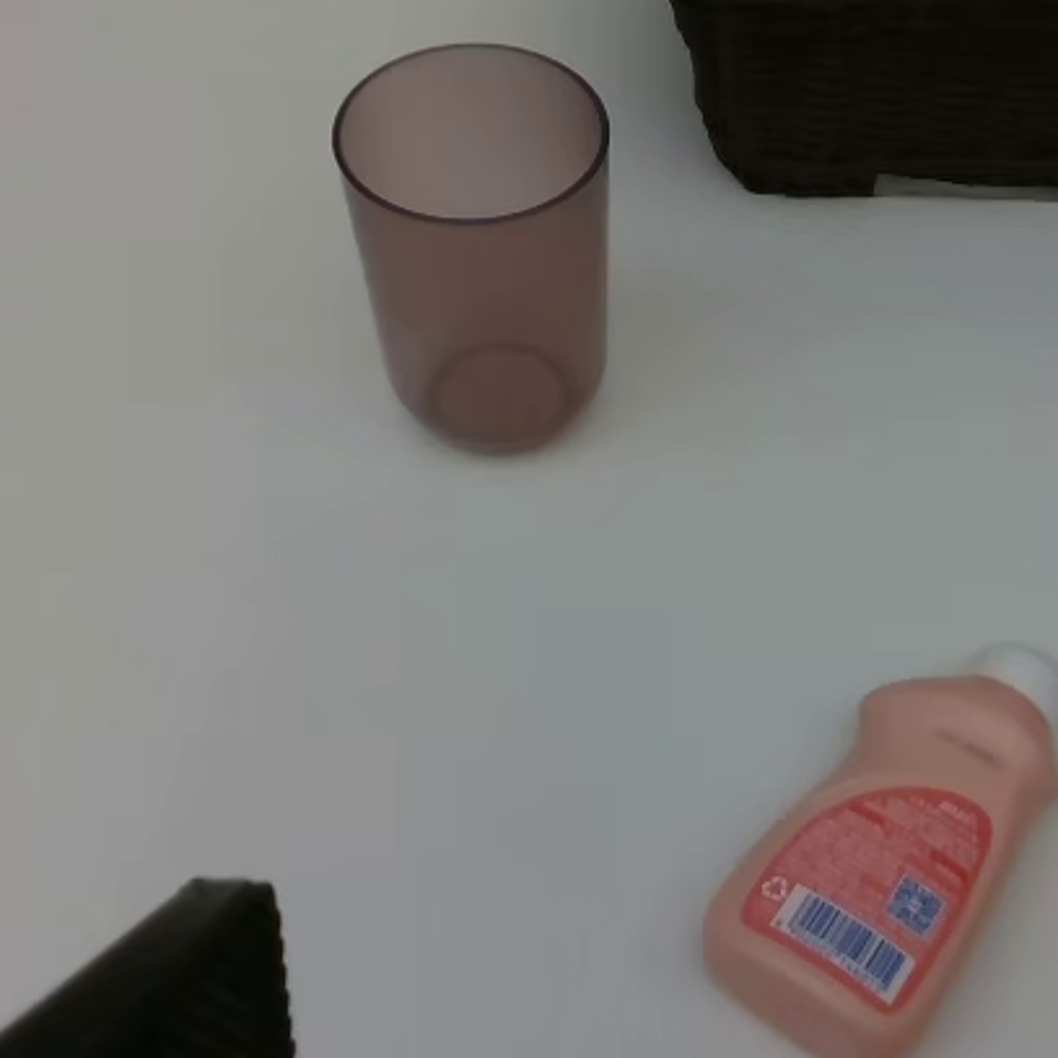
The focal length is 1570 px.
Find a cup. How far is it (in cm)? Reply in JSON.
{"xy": [473, 242], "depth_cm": 38.3}
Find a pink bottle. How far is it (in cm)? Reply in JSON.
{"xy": [893, 862], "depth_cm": 36.3}
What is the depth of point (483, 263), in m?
0.390
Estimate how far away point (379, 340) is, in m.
0.450
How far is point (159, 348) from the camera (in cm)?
48.1
